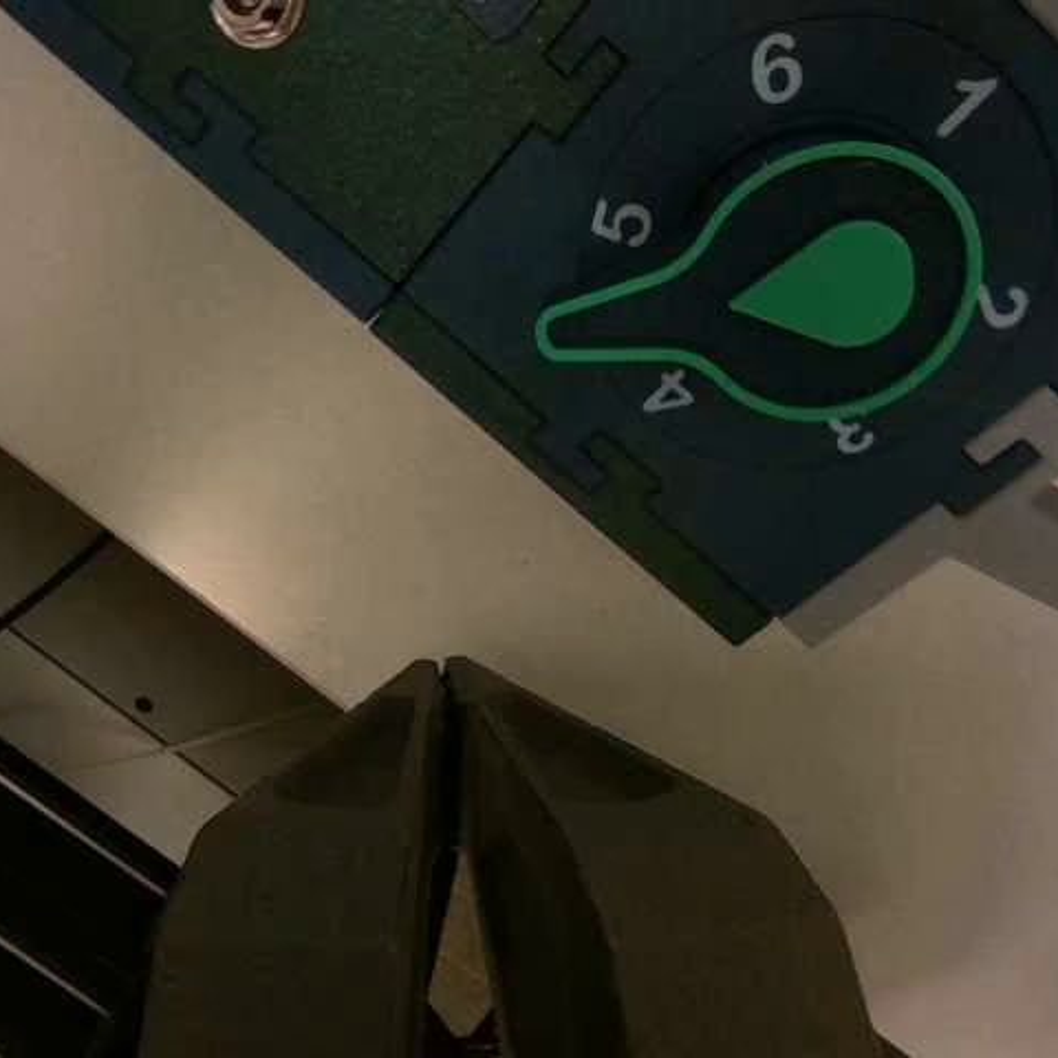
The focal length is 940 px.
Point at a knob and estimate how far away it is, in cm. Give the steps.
Position in the image: (783, 298)
Edge pixels: (711, 211), (850, 417)
Size in the image = sqrt((850 - 711)^2 + (417 - 211)^2) = 249 px
Actual size ≈ 3.9 cm
Depth = focal length * actual size / size in the image = 940 * 3.9 / 249 = 14.7 cm
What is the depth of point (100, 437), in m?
0.31
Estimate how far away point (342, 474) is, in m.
0.29
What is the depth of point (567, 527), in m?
0.28
